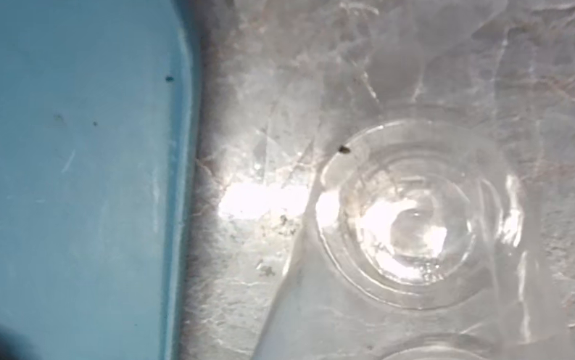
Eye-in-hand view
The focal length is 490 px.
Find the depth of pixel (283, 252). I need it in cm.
15.6cm

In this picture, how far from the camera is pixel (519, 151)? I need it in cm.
12.3cm

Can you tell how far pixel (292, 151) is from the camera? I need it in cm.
13.9cm

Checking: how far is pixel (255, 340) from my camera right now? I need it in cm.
17.8cm

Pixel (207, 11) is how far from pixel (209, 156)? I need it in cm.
3.6cm

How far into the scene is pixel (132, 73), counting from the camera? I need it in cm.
13.8cm

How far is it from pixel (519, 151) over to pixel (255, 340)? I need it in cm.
11.0cm

